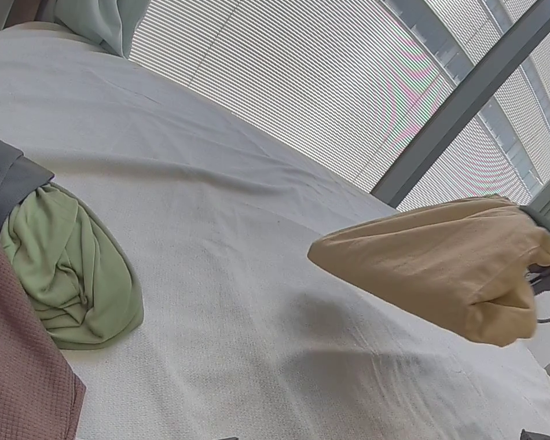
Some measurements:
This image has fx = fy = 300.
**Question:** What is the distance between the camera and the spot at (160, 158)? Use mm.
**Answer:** 480 mm

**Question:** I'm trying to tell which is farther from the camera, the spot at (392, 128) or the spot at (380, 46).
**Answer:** the spot at (392, 128)

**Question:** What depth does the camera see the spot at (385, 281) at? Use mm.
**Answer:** 230 mm

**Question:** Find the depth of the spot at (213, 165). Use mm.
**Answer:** 573 mm

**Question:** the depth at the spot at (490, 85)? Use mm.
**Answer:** 1167 mm

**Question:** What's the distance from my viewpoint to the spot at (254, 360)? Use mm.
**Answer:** 252 mm

